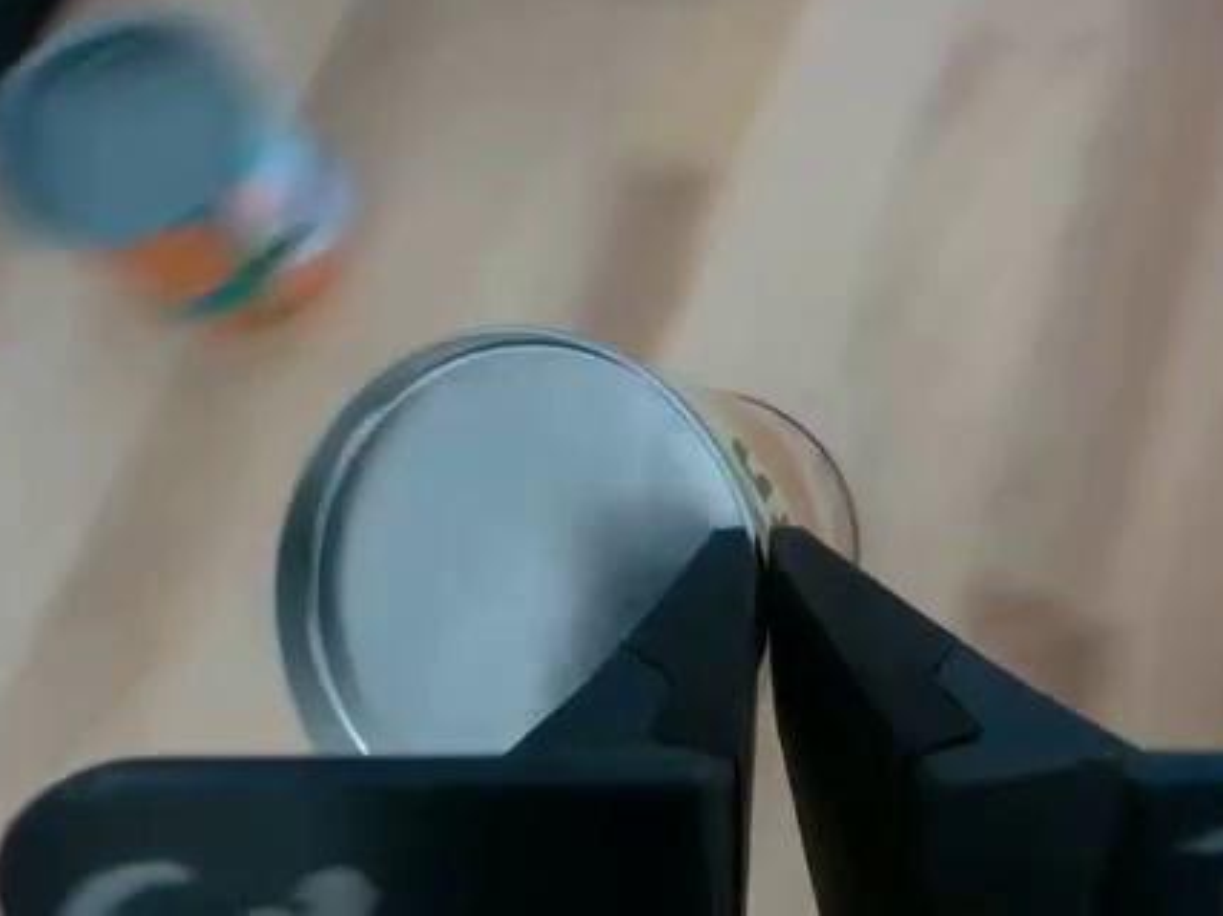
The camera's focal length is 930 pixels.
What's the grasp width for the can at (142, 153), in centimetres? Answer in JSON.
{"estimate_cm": 5.8}
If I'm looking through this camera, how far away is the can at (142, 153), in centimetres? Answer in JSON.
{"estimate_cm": 23.7}
